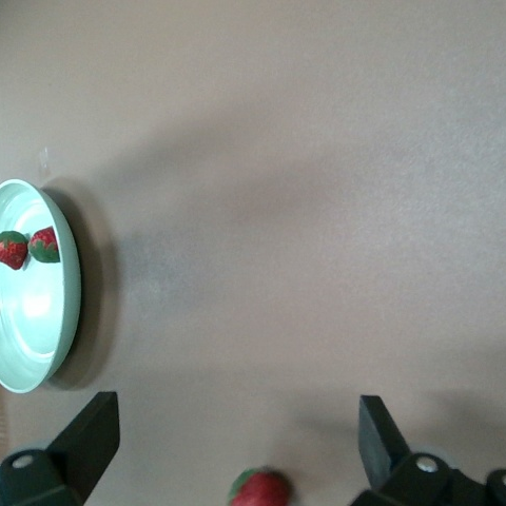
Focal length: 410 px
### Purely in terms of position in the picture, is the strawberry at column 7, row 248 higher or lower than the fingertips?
Higher

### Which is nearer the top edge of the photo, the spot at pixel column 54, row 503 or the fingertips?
The fingertips

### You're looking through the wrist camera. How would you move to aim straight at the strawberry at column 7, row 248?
Left: 232 mm and up: 40 mm

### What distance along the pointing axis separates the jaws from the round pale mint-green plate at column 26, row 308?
234 mm

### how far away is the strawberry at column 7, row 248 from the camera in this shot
379 mm

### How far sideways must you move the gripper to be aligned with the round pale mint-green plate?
Left: 225 mm

